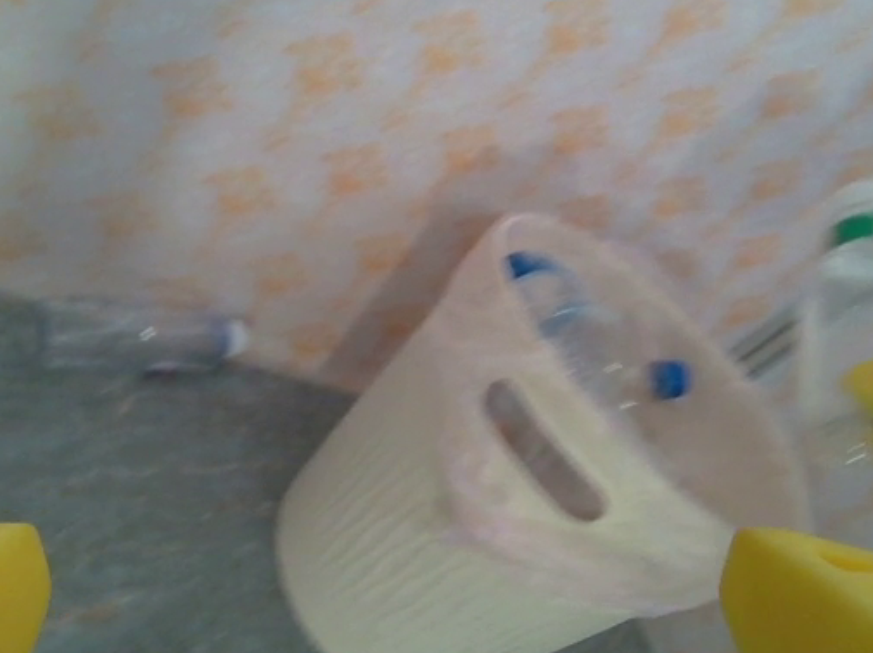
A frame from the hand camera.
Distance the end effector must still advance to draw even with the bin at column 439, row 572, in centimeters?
Around 23.1 centimeters to go.
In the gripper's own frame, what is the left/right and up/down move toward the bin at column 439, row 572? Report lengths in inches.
It's 1.4 inches to the right and 9.9 inches down in the gripper's frame.
